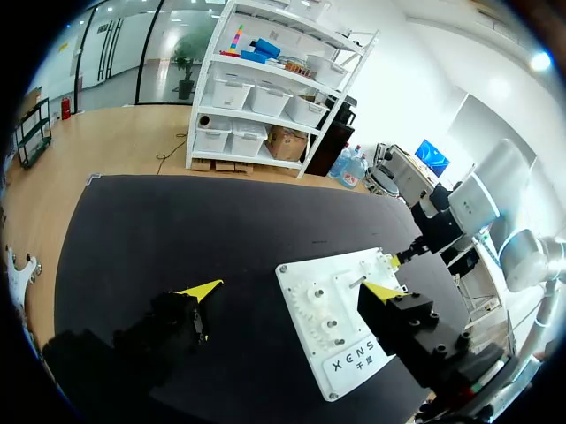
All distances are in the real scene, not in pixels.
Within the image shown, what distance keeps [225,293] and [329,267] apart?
0.20 m

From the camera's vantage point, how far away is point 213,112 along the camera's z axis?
1056mm

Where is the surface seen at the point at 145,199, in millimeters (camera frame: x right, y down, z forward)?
(-270, -31, 266)

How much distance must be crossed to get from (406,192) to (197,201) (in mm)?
3182

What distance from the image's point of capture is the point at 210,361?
0.534 feet

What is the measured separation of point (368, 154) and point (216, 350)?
3.19 m

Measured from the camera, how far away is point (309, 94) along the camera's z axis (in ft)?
5.12

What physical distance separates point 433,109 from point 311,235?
3.68 metres

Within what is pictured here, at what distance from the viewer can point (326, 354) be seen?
0.22 m

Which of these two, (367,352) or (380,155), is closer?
(367,352)

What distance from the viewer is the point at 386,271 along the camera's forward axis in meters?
0.39

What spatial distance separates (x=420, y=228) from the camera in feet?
1.01

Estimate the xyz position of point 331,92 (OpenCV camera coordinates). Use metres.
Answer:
(0.313, -0.979, 1.215)

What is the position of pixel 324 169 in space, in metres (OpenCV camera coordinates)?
(0.351, -0.505, 1.949)

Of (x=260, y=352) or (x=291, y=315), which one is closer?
(x=260, y=352)

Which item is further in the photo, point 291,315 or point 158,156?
point 158,156

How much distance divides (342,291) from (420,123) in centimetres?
353.7

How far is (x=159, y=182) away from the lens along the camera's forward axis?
30.4cm

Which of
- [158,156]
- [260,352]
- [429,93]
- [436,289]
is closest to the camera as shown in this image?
[260,352]

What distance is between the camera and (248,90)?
1.04m

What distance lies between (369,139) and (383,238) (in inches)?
101.84

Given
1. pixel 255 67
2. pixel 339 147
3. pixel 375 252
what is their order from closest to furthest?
pixel 375 252 < pixel 255 67 < pixel 339 147

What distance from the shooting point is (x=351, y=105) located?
158.9cm
